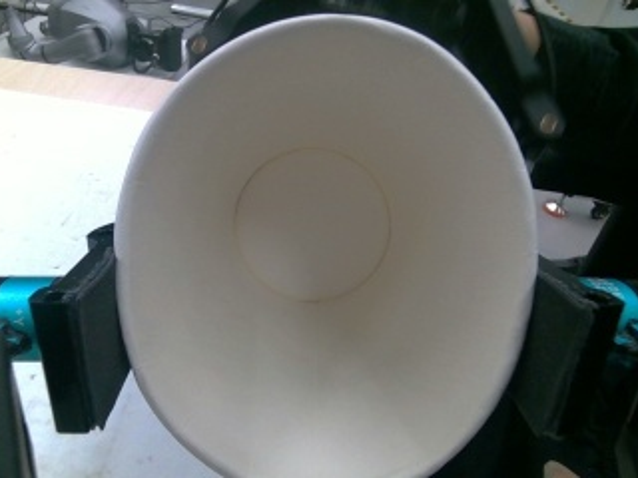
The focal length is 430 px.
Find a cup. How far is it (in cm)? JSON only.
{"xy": [310, 218], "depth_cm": 11.2}
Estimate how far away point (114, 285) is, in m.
0.08
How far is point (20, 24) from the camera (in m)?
1.98
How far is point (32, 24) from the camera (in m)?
2.04
